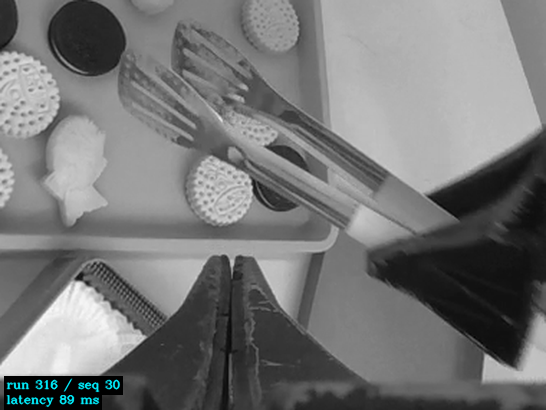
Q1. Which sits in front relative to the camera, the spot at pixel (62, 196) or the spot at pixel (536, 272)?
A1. the spot at pixel (536, 272)

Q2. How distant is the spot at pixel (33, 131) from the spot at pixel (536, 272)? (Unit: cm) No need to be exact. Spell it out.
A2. twenty-six centimetres

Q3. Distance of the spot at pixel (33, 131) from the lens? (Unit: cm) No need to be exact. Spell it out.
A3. thirty-four centimetres

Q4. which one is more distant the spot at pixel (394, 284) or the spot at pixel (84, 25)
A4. the spot at pixel (84, 25)

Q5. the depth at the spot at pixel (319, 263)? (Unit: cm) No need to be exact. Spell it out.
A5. forty-seven centimetres

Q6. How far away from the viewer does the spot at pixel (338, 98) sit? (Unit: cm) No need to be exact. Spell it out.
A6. fifty-two centimetres

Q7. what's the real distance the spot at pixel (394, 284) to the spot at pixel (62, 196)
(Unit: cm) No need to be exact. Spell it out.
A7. nineteen centimetres

